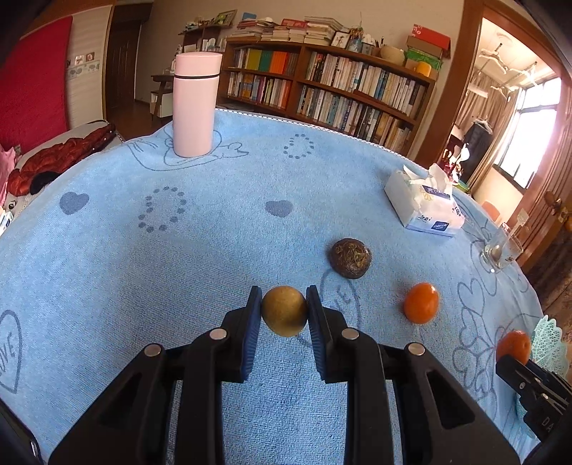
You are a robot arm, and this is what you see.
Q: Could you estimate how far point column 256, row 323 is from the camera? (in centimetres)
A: 9.6 cm
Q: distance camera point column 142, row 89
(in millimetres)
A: 2985 mm
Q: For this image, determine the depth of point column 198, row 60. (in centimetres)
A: 19.1 cm
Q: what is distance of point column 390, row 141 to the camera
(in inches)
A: 40.7 in
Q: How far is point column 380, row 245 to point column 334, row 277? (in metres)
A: 0.080 m
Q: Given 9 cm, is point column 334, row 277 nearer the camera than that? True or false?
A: False
